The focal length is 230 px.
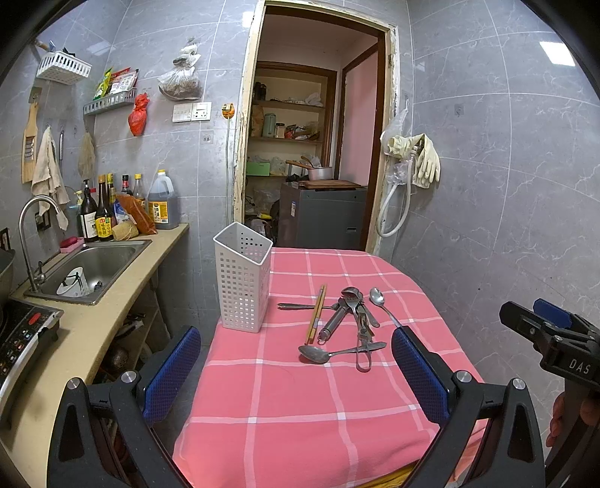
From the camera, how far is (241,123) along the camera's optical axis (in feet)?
2.74

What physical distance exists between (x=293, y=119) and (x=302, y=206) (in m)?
1.26

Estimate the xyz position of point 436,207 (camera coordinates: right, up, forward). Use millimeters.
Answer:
(620, 237, 869)

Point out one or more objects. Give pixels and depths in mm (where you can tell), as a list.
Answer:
- doorway [315, 150]: 2203 mm
- empty white perforated holder [242, 278]: 350 mm
- stove [23, 334]
- steel sink [94, 267]
- pink checked tablecloth [285, 394]: 264 mm

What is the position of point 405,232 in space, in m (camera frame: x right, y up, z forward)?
(0.568, 0.151, 1.108)

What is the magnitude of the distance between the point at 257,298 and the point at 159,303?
3.263ft

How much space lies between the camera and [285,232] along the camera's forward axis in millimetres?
1734

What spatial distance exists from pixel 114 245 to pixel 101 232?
0.373 feet

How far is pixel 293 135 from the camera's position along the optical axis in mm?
2054

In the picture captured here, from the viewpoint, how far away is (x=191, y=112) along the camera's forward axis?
0.75 metres

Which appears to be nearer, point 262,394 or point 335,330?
point 262,394

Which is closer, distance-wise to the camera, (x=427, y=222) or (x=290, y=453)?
(x=290, y=453)

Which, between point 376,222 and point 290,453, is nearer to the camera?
point 290,453

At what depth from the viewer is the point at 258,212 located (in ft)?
7.37

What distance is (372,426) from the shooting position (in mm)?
216

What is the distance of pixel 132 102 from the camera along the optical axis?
2.049ft

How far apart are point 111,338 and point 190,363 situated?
1.261 ft

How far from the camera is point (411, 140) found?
84.7cm
